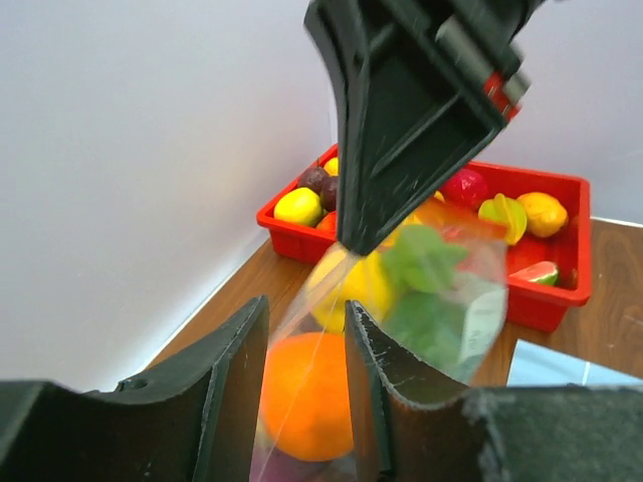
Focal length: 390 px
distance camera pixel [415, 174]
(in mm)
=> 174
Is pixel [172, 395] or pixel [47, 267] the nearer one?
=> pixel [172, 395]
Tell me the distance from the viewpoint to pixel [133, 309]. (in mm)
=> 472
farther from camera: pixel [147, 98] than pixel [556, 461]? Write 1 for yes and 0 for no.
=> 1
Let me know the depth of pixel [33, 369]. (in mm)
=> 376
Please give distance of pixel [147, 98] from pixel [33, 369]. (in mm)
=> 299
